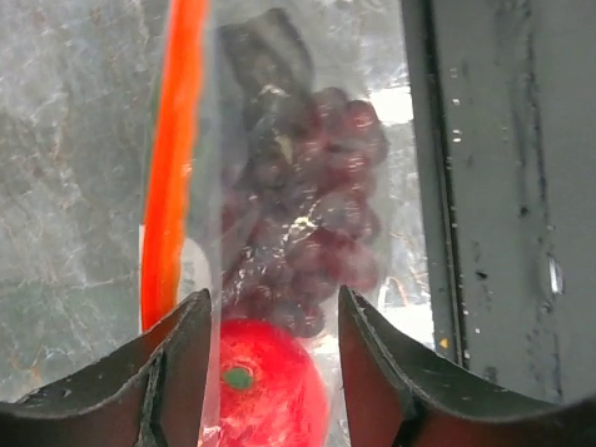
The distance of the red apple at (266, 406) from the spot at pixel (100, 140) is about 25 cm.
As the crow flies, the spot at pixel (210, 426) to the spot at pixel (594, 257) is 28 cm.
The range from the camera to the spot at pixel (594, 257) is 33 cm.
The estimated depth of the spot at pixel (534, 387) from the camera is 34 cm.
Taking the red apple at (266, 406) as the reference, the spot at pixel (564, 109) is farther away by 15 cm.
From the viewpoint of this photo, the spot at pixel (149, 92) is 35 cm away.
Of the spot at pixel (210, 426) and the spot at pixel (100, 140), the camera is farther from the spot at pixel (100, 140).
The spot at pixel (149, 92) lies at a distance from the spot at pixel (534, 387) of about 34 cm.
